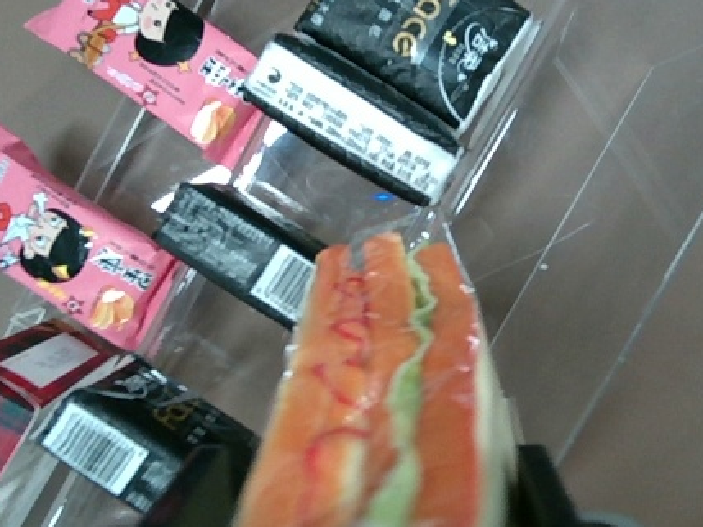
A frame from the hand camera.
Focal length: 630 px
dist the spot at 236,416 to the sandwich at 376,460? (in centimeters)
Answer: 26.2
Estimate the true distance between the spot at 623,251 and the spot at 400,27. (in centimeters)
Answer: 20.0
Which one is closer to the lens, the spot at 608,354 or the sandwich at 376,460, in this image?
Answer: sandwich at 376,460
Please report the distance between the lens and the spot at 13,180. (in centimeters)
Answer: 30.3
